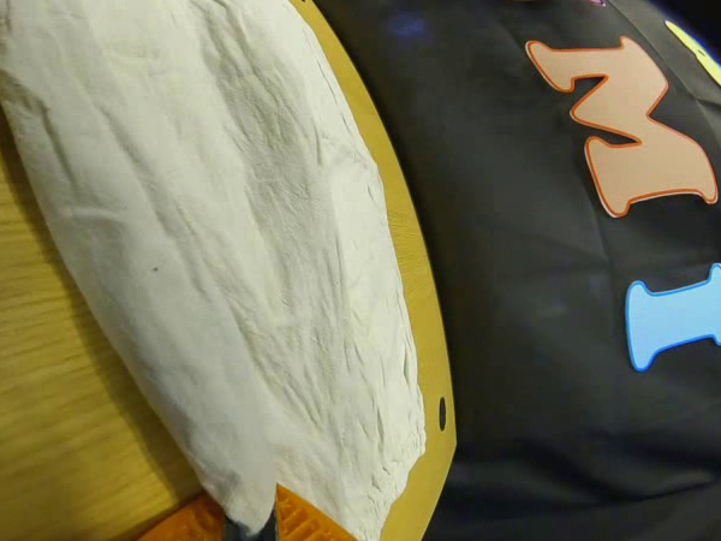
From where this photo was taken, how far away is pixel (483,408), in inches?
roughly 26.9 inches

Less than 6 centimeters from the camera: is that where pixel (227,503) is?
no

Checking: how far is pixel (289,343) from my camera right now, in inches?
roughly 6.0 inches

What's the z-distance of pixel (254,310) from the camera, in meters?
roughly 0.137 meters

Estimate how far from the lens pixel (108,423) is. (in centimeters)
roughly 7.8 centimeters

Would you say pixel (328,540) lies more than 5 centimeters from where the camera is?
yes

